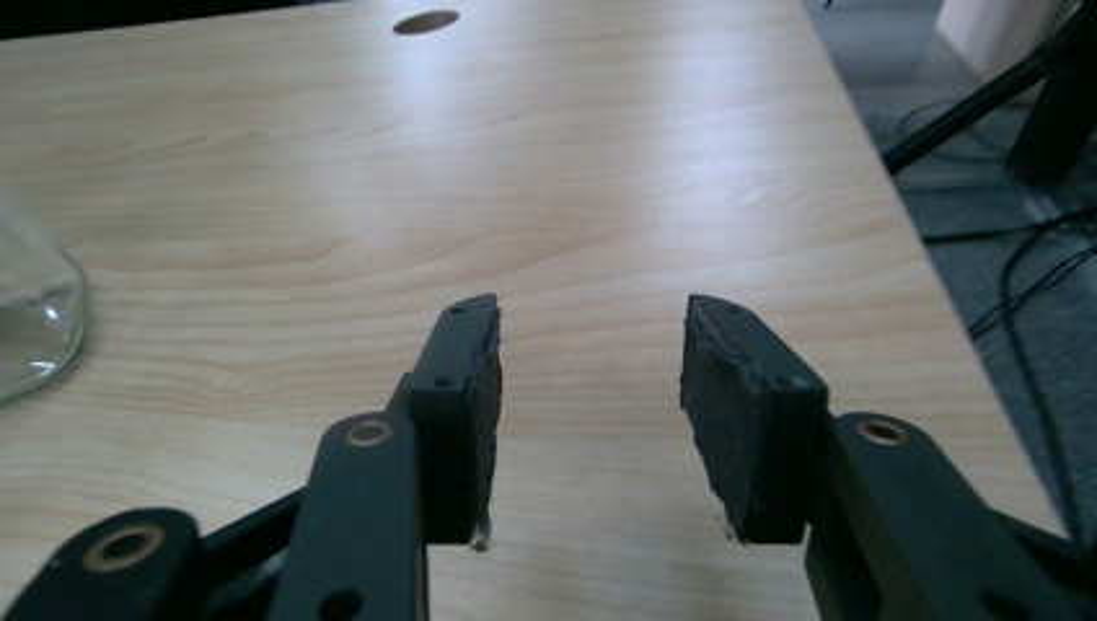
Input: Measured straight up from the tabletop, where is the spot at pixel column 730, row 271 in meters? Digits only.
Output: 0.000
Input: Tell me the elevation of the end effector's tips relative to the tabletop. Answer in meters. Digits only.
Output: 0.038
